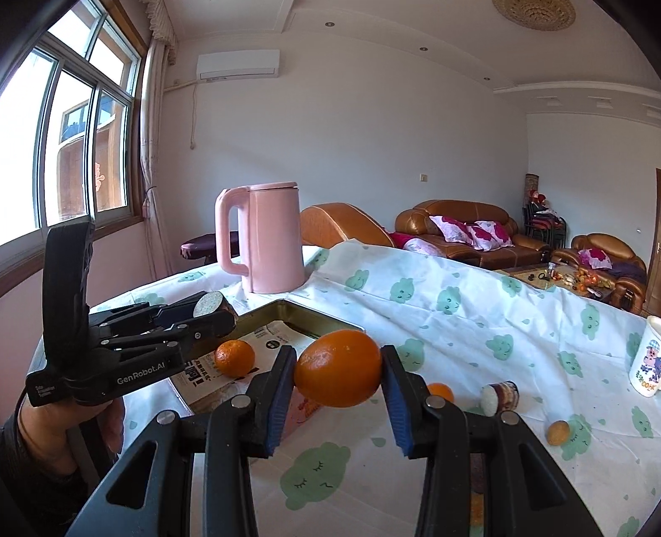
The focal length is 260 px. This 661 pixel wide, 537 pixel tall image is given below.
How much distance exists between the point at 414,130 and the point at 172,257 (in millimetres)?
2947

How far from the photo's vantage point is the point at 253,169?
2.250 metres

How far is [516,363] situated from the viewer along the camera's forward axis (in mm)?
258

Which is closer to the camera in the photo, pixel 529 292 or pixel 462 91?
pixel 529 292

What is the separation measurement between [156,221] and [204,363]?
6.590ft

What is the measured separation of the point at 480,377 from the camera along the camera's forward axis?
24.6 cm

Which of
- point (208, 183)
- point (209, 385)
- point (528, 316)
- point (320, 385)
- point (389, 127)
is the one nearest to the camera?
point (320, 385)

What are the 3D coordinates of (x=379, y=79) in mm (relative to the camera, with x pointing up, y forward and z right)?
(2179, 2331, 546)

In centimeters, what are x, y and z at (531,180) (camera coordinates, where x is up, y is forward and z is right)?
(162.2, 330.2, 349.7)

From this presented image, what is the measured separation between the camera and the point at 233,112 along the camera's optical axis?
6.619ft

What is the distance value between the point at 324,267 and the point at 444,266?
0.845 feet

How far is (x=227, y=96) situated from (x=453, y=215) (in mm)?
2741

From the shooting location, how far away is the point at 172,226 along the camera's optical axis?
2.108 metres

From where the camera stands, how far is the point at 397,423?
71 millimetres

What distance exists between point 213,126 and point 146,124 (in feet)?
2.206

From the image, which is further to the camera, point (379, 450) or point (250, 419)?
point (379, 450)

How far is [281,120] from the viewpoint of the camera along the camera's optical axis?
219.3 cm

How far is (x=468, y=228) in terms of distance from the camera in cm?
248.6

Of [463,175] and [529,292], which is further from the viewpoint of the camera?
[463,175]

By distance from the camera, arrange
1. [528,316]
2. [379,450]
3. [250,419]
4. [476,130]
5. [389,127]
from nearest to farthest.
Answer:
[250,419], [379,450], [528,316], [389,127], [476,130]

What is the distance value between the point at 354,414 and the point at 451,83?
12.860ft

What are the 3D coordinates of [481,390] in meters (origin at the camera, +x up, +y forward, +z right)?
(-0.132, 0.225, 0.167)

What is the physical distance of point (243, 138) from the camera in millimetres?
2128
